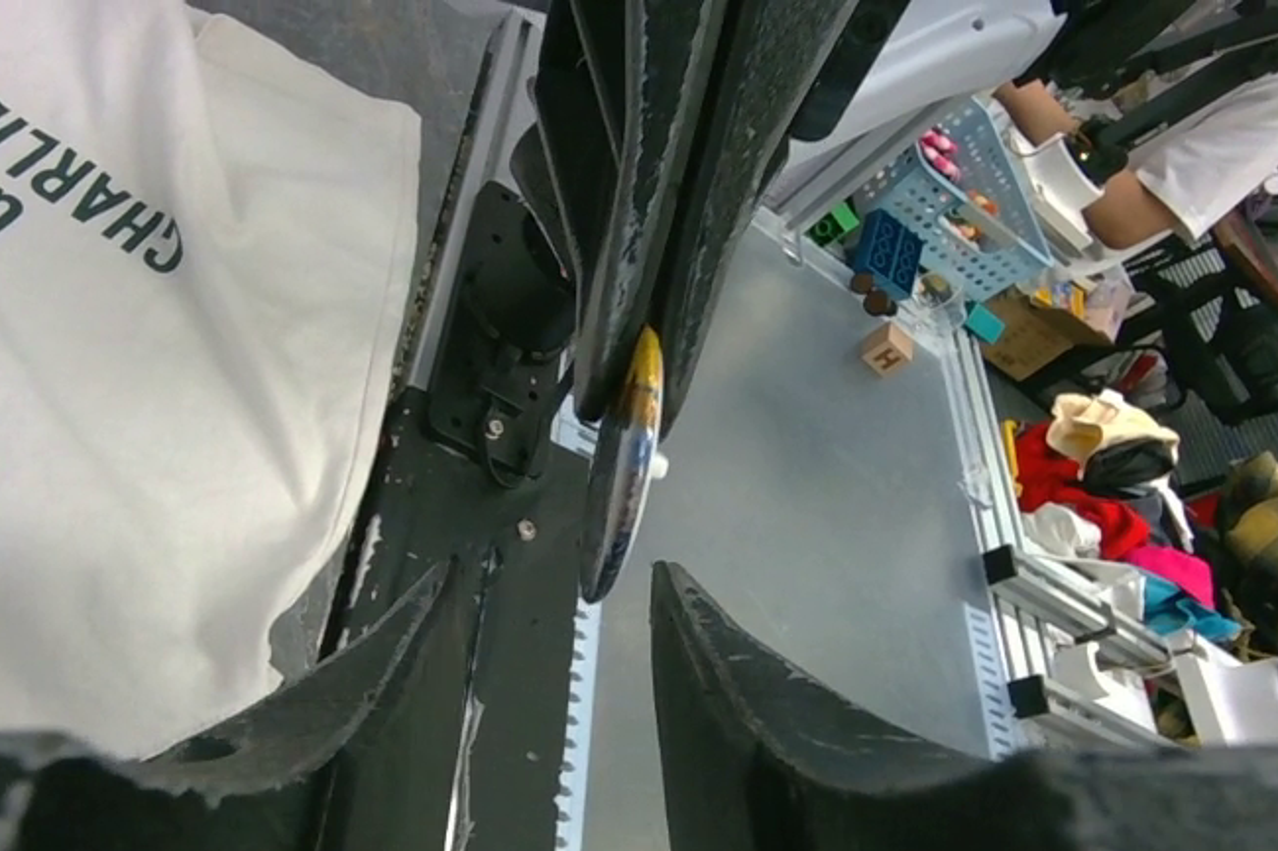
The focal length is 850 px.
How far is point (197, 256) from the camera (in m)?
0.373
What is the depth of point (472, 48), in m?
0.597
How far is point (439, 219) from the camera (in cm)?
50.2
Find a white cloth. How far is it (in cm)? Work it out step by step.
Position in the image: (1202, 166)
Opposite edges: (1219, 100), (1276, 167)
Apparent size = √((1276 − 1219)² + (167 − 100)²) = 88 px
Actual size ≈ 12.4 cm
Depth = focal length × actual size / apparent size = 850 × 12.4 / 88 = 119.8 cm
